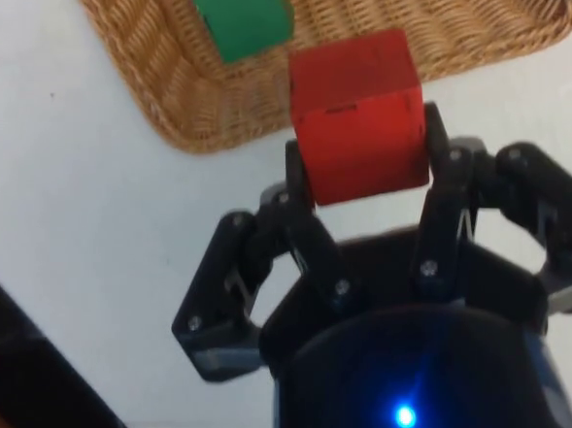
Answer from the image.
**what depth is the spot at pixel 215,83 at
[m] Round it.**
approximately 0.45 m

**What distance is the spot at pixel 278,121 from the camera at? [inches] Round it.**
approximately 16 in

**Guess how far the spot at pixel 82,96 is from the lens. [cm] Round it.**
approximately 48 cm

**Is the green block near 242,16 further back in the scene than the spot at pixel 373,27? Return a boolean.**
false

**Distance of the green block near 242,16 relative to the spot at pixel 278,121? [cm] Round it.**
approximately 8 cm

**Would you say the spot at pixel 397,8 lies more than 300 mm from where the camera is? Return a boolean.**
true

